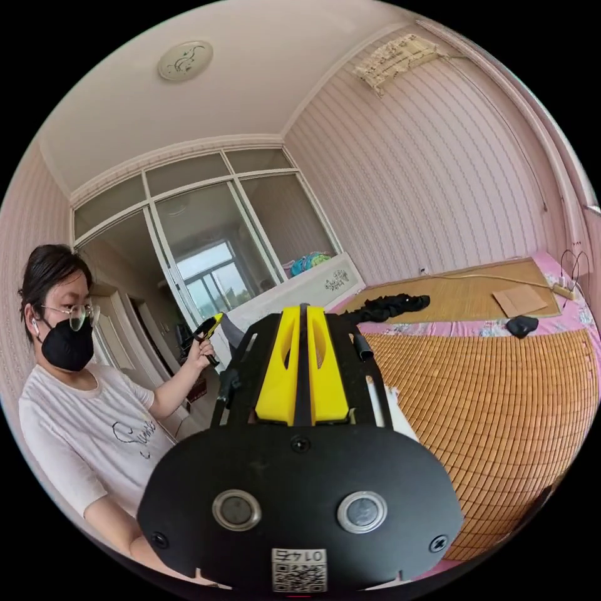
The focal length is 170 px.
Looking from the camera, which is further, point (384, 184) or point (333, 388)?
point (384, 184)

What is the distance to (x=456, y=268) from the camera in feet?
3.961

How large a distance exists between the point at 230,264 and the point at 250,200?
0.779 meters

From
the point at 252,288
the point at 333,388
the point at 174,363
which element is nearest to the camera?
the point at 333,388

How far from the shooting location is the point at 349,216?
1810 mm

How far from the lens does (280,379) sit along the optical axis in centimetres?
7.0

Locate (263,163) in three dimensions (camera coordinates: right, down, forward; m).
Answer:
(-0.461, -1.799, 1.730)

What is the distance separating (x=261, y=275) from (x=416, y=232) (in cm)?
157.0

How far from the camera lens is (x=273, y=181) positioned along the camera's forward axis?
1.799 metres

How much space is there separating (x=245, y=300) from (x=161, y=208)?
122.3cm

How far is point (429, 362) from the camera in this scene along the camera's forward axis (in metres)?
0.595

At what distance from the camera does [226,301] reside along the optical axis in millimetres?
1510

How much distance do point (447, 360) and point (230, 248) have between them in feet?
5.890

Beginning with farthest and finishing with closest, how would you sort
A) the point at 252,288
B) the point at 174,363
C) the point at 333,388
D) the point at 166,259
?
the point at 174,363
the point at 252,288
the point at 166,259
the point at 333,388

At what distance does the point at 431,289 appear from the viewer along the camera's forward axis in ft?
3.780

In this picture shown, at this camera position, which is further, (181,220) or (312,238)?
(312,238)

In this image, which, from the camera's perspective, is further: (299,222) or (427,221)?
(299,222)

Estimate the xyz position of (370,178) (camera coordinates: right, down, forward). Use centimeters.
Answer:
(71.1, -129.0, 140.1)

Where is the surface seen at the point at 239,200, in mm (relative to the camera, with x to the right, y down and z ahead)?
(-633, -1118, 1569)

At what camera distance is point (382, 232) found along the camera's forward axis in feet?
5.335

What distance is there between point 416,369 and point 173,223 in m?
2.011

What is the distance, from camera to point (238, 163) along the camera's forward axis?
1557mm

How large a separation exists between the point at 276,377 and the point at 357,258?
215.9 cm
